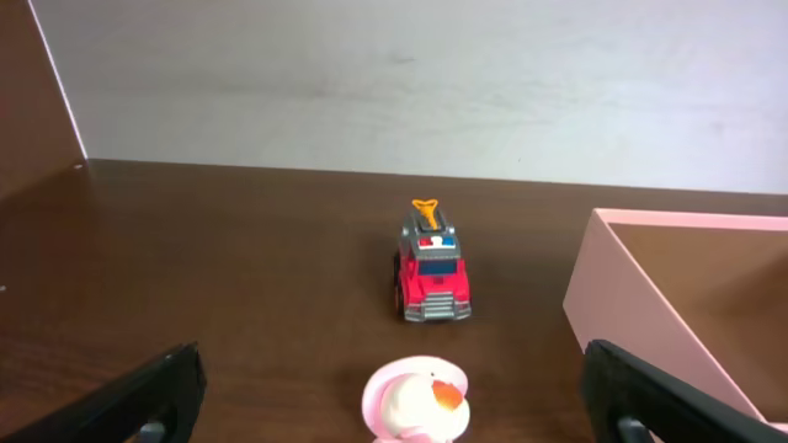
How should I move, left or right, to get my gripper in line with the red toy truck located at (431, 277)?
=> Right
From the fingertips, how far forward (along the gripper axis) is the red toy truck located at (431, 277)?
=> 210 millimeters
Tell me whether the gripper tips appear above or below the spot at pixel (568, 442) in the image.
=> Above
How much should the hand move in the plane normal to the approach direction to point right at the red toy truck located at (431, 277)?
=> Right 31 millimeters; down 117 millimeters
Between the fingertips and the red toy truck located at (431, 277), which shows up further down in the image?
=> The fingertips
